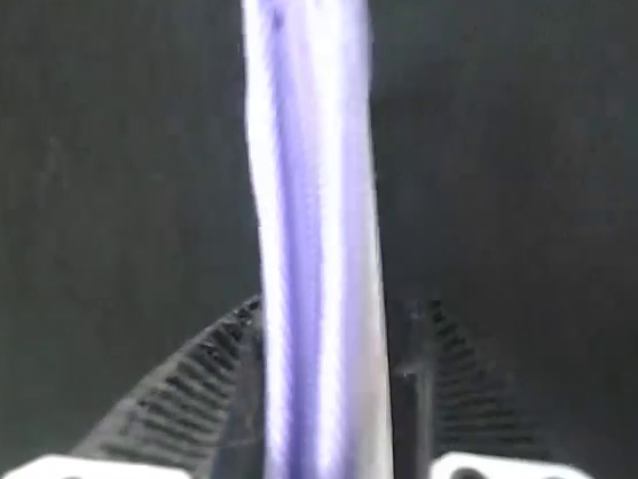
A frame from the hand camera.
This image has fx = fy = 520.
[request] What is the distance between the camera and the surface at 534,87 in mm? Roughly is fine.
[reply] 181 mm
[request] What's the length of the vector from the surface at 92,312 to the surface at 624,299 in mm? Roughly is fine.
[reply] 188 mm
[request] At what distance from the camera does the surface at 92,312 appear in mm? Roughly is fine.
[reply] 188 mm
[request] What is the distance between the camera and the surface at 624,299 in mm? Roughly is fine.
[reply] 180 mm
